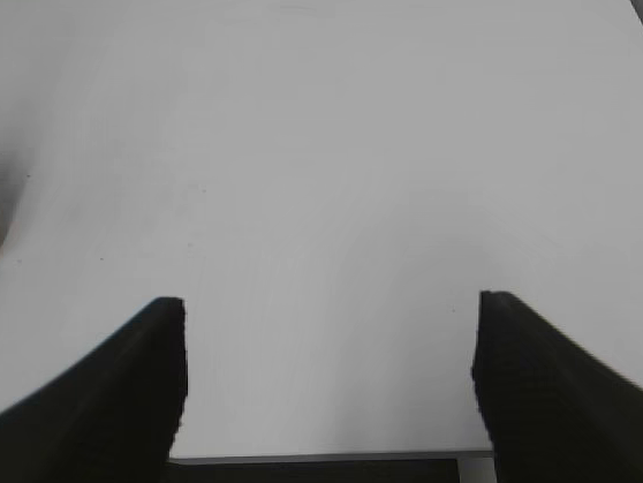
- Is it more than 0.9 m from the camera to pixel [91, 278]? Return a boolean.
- False
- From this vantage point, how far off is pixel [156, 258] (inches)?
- 16.7 in
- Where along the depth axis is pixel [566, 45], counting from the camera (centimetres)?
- 50.2 cm
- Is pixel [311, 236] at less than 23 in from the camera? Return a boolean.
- True
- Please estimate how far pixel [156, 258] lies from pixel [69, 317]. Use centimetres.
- 6.9 cm
